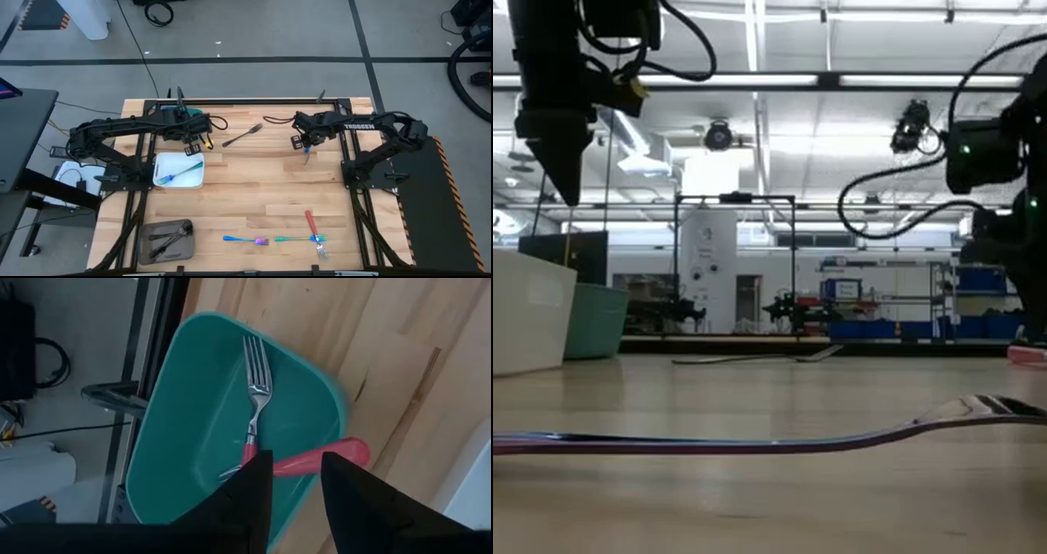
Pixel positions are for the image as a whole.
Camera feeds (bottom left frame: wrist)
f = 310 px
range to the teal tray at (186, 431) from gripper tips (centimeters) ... 21.9
